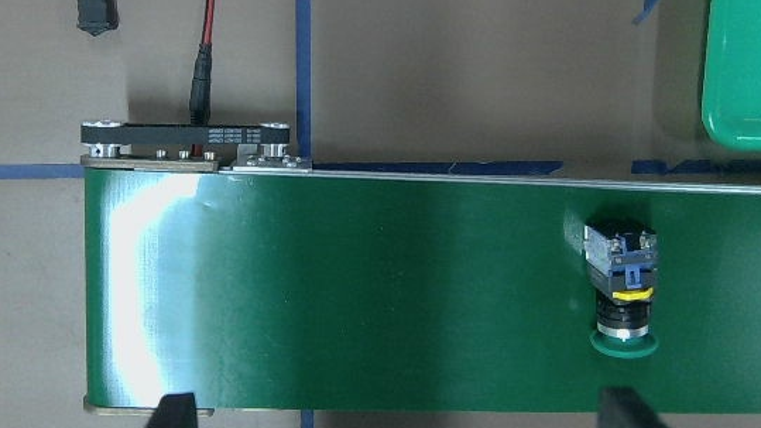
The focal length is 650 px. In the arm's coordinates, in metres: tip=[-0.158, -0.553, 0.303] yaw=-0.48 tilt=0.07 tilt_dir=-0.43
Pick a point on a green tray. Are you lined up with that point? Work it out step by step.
Green tray: at (747, 68)
Spot straight below the gripper: (338, 222)
Offset right in the picture ≈ 0.299 m
Offset up in the picture ≈ 0.090 m
Picture right, in the arm's axes = (cos(yaw), sin(yaw)) = (cos(-0.48), sin(-0.48)) = (0.887, -0.462)
Picture up, in the arm's axes = (-sin(yaw), cos(yaw)) = (0.462, 0.887)
Move = offset right × picture right + offset up × picture up = 0.299 × (0.887, -0.462) + 0.090 × (0.462, 0.887) = (0.307, -0.058) m
Target = tip + move = (-0.158, -0.553) + (0.307, -0.058) = (0.149, -0.611) m
Length of the move = √(0.307² + (-0.058)²) = 0.312 m
Lined up (within 0.02 m)? 0.312 ≥ 0.02, so no
